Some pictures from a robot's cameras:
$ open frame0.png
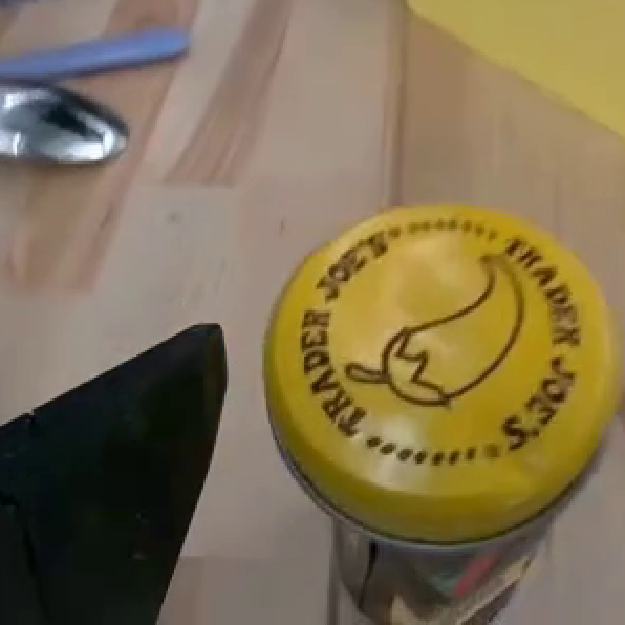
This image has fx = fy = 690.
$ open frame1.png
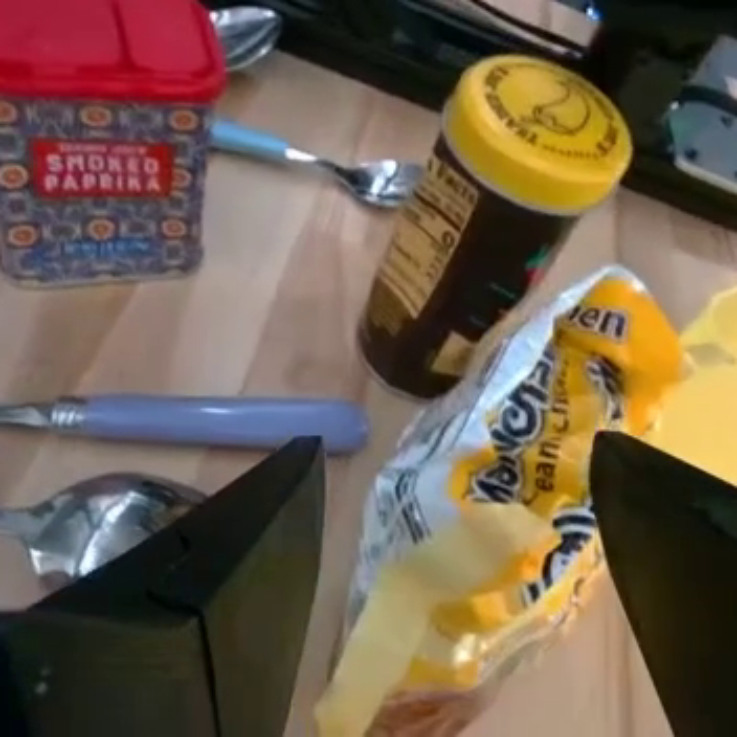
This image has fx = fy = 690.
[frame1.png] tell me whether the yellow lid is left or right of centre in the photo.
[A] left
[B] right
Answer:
[B] right
